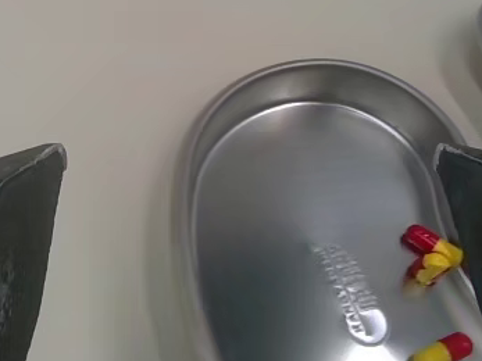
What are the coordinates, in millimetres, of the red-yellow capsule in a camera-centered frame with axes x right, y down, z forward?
(78, 76, 174)
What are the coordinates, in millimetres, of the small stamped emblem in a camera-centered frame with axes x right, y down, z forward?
(54, 71, 186)
